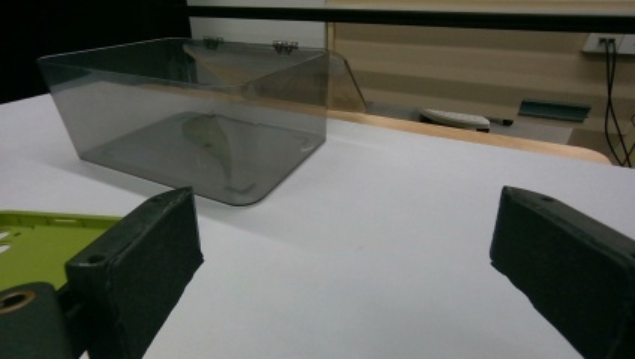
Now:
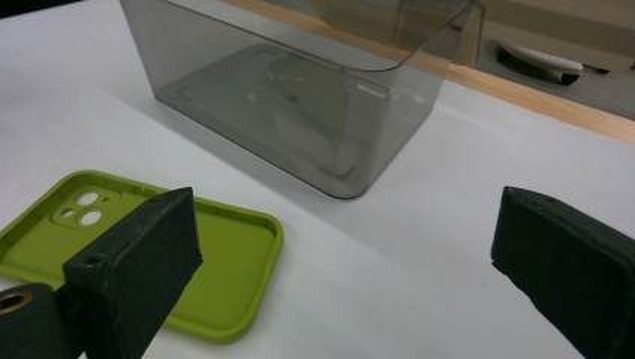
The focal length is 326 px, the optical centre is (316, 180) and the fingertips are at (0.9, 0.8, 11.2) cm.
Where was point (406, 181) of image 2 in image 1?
[302, 189]
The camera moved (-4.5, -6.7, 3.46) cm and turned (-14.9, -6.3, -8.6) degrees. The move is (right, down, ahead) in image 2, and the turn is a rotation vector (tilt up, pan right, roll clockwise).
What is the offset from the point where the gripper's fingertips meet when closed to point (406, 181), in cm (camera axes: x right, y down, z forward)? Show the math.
Same point in image 1: (302, 189)
Lens distortion: small
Corrected for the turn = (302, 189) rotated by (14.9, 6.3, 8.6) degrees = (343, 103)
Disparity in y = 103 - 181 = -78 px
Pixels from centre = 103 - 180 = -77 px
Depth = (focal length · move down - pixels from centre · move ahead) / disparity = (326 · (-6.7) - (-77) · 3.46) / (-78) = (-2184.2 - (-266.42)) / (-78) = -1917.78 / (-78) = 24.6 cm
Right of the camera = (x - centre x) · depth / focal length = (406 - 316) · 24.6 / 326 = 6.8 cm
Down from the camera = (y - centre y) · depth / focal length = (181 - 180) · 24.6 / 326 = 0.1 cm
From the fingertips = (right, down, depth) - fingertips = (6.8, 0.1, 24.6) - (0.9, 0.8, 11.2) = (5.9, -0.7, 13.4) cm
Between the fingers? no
